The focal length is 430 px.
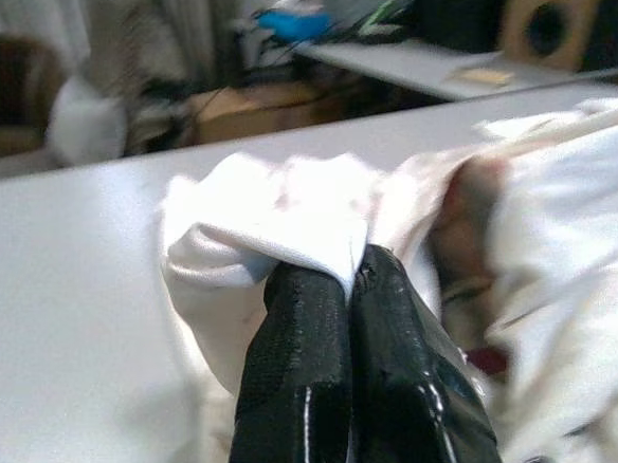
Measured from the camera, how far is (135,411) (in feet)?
0.831

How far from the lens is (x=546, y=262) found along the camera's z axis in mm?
227

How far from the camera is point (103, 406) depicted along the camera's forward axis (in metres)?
0.257

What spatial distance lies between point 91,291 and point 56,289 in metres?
0.030

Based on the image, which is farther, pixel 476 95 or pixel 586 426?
pixel 476 95

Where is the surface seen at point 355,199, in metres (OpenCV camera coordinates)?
(0.044, -0.030, 0.414)

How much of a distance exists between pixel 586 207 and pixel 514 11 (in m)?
0.925

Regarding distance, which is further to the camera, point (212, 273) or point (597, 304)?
point (597, 304)

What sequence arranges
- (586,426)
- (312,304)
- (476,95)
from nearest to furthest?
(312,304), (586,426), (476,95)

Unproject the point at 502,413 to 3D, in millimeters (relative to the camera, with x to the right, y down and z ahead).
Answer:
(96, 90, 214)

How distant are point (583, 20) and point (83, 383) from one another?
1.035 metres

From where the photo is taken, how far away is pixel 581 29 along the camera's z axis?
0.859m

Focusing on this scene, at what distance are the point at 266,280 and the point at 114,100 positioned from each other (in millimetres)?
1207

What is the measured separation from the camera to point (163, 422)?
24.8cm

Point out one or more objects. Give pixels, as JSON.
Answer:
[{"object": "white garment", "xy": [282, 224]}]

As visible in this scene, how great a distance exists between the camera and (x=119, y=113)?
3.687 ft

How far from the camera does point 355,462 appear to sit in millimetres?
67

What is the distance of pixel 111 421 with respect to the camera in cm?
24.8
